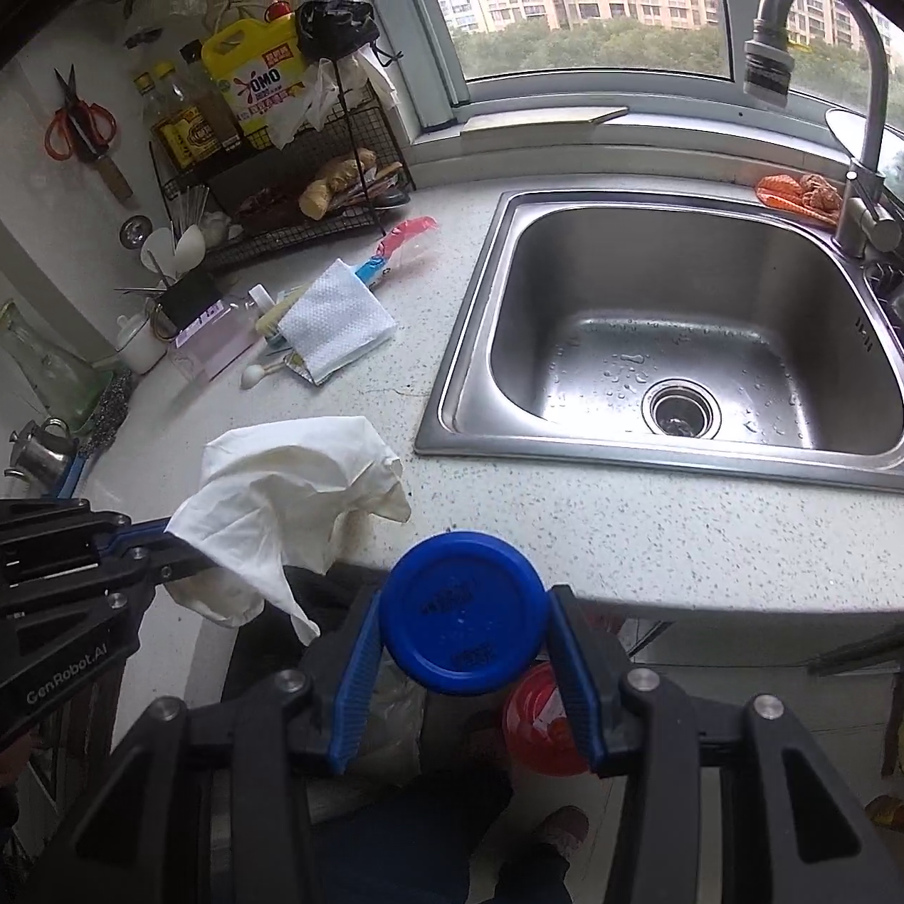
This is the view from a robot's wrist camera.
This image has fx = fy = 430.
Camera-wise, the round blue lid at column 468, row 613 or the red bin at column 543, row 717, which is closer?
The round blue lid, it seems.
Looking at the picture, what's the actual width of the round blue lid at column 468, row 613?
I'd estimate 4.4 cm.
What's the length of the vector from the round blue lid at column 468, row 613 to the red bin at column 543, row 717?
80.2 cm
